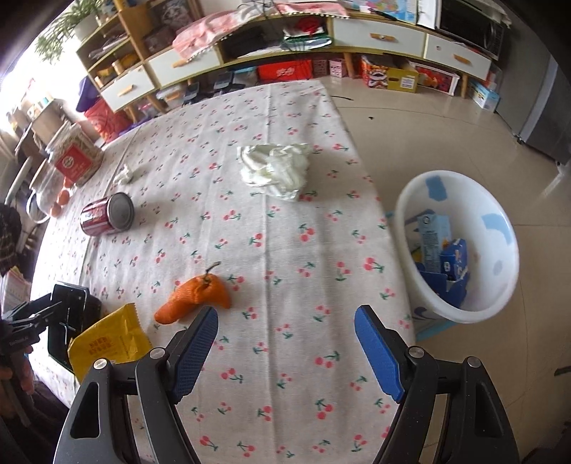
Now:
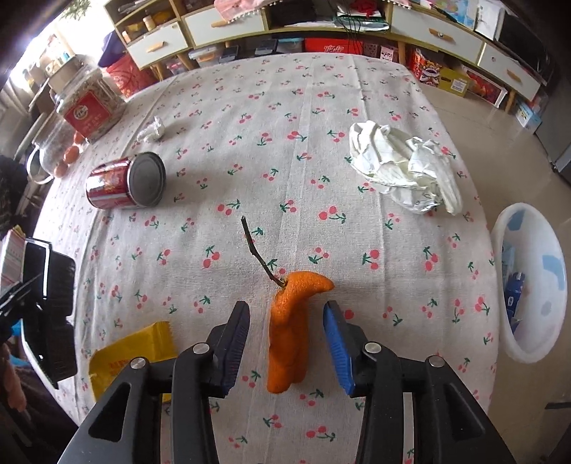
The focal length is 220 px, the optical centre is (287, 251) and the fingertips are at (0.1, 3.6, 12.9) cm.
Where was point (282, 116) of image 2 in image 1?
[208, 153]
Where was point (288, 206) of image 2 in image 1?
[206, 216]
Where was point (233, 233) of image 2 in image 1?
[173, 239]
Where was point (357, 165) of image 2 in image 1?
[243, 178]
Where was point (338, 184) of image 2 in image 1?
[238, 194]
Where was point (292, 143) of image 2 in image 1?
[211, 172]
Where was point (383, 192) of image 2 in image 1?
[262, 192]
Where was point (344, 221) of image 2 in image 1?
[239, 218]
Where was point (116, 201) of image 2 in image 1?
[102, 229]
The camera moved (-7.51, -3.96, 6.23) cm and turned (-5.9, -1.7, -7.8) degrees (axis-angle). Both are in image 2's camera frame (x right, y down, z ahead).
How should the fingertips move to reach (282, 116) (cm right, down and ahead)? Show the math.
Match in image 1: (208, 153)
Lens distortion: too large to triangulate
Depth by eye ≈ 19.1 cm
Right of the camera ≈ -0.5 cm
Down from the camera ≈ -13.5 cm
Offset = (right, down, depth) - fingertips = (-0.5, -13.5, 19.1) - (0.1, 3.6, 12.9) = (-0.6, -17.1, 6.2) cm
Would closing now pinch that exact spot? no
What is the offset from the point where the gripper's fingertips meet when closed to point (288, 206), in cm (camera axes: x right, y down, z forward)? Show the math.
Match in image 1: (206, 216)
Lens distortion: too large to triangulate
Depth by eye ≈ 15.9 cm
Right of the camera = (x - centre x) · depth / focal length = (288 - 287) · 15.9 / 220 = 0.1 cm
Down from the camera = (y - centre y) · depth / focal length = (206 - 251) · 15.9 / 220 = -3.3 cm
Offset = (right, down, depth) - fingertips = (0.1, -3.3, 15.9) - (0.1, 3.6, 12.9) = (0.0, -6.9, 3.0) cm
Would closing now pinch that exact spot? no
